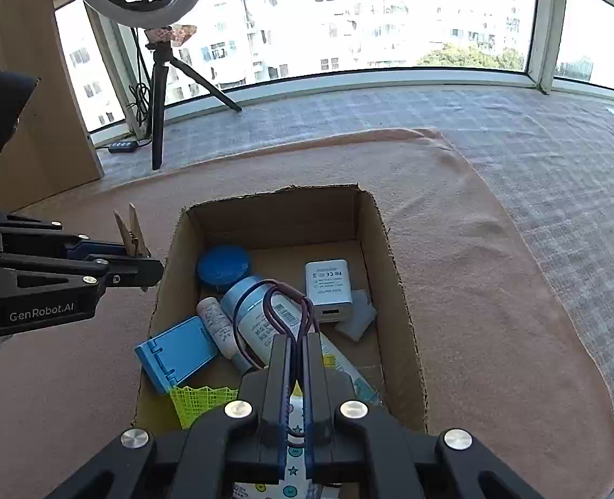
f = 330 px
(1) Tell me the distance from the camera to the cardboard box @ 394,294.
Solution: In camera coordinates, the cardboard box @ 394,294 has a depth of 225 mm.
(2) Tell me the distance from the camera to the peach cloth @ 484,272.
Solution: In camera coordinates, the peach cloth @ 484,272 has a depth of 291 mm.
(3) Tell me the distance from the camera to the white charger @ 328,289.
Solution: In camera coordinates, the white charger @ 328,289 has a depth of 255 mm.
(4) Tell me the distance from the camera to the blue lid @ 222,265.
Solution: In camera coordinates, the blue lid @ 222,265 has a depth of 298 mm.
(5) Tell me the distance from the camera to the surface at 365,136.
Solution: In camera coordinates, the surface at 365,136 has a depth of 452 mm.
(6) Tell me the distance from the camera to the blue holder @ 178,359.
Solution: In camera coordinates, the blue holder @ 178,359 has a depth of 217 mm.
